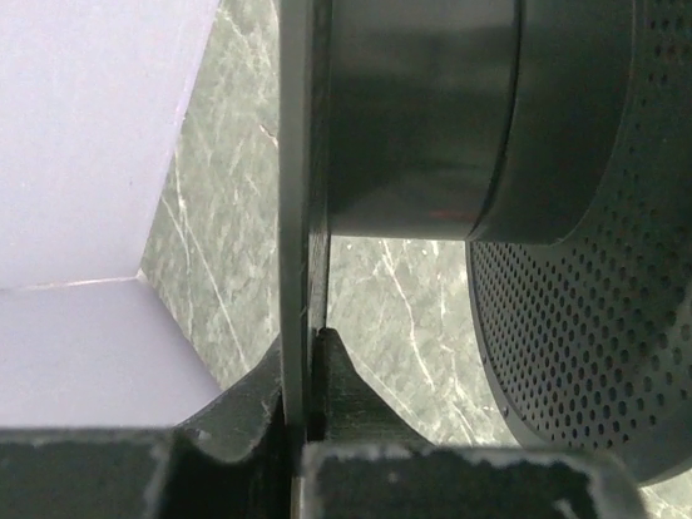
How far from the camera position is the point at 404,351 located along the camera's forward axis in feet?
1.412

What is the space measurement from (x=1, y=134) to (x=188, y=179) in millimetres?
183

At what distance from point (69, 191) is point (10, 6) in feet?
0.657

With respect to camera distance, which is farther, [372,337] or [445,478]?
[372,337]

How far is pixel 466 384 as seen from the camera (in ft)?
1.295

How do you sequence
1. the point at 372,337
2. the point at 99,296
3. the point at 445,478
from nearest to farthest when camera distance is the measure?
the point at 445,478
the point at 372,337
the point at 99,296

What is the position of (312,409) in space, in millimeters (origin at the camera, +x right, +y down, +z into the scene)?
(-5, 25, 89)

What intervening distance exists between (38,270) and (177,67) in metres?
0.293

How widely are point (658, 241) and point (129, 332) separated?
0.630m

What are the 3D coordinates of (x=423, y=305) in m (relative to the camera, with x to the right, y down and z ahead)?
(0.059, 0.035, 0.413)

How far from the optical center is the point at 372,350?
0.452m

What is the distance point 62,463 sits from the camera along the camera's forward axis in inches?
1.28

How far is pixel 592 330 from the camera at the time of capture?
0.515 feet

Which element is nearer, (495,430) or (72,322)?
(495,430)

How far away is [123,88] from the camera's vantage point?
544mm

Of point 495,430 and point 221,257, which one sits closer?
point 495,430

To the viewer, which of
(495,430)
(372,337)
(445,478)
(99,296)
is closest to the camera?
(445,478)

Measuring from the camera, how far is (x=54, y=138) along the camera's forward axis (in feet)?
1.757

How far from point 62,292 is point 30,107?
9.91 inches

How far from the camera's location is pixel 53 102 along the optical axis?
0.511 metres

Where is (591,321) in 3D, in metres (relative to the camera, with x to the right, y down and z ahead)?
(0.072, 0.018, 0.158)

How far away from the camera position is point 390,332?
1.435 feet

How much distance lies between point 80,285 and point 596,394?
67.1cm
